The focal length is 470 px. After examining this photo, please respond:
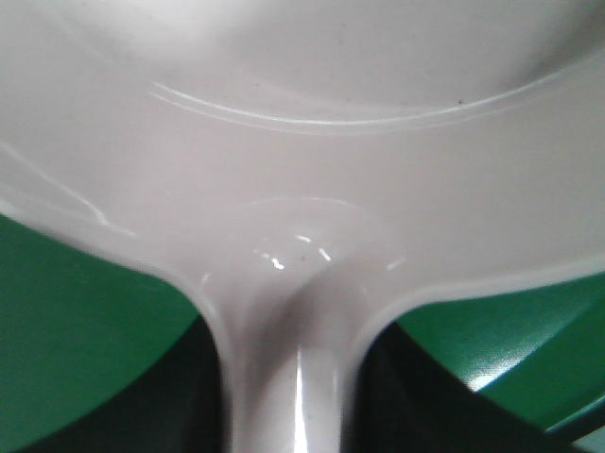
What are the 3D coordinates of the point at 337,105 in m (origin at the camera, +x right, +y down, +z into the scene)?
(0.012, -0.025, 0.115)

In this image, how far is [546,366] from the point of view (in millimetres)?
211

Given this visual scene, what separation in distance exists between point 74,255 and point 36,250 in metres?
0.036

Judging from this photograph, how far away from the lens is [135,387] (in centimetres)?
7.6

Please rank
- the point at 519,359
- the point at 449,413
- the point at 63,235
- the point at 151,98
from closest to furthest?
the point at 449,413, the point at 151,98, the point at 63,235, the point at 519,359

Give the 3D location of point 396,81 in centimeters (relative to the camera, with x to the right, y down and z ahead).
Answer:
(2.6, -3.0, 11.2)

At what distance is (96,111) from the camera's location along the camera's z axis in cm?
11.0

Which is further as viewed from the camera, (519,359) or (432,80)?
(519,359)

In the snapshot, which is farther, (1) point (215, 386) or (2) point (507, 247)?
(2) point (507, 247)

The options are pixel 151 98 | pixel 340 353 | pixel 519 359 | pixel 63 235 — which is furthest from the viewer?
pixel 519 359

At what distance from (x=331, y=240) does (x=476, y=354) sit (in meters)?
0.143

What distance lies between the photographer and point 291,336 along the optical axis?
9.7 cm

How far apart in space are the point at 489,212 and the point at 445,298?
0.055 meters

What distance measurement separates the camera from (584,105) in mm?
103

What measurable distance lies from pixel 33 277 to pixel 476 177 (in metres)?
0.198

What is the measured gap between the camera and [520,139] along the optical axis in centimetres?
10.8

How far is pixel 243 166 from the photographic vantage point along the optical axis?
11.4 centimetres

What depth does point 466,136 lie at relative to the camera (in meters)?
0.111

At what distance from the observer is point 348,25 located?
0.107m

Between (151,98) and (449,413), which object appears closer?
(449,413)

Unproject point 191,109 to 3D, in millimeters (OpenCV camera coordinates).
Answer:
(-24, -24, 117)

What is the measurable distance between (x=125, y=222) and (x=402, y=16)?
81 mm

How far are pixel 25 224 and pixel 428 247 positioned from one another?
11.9cm
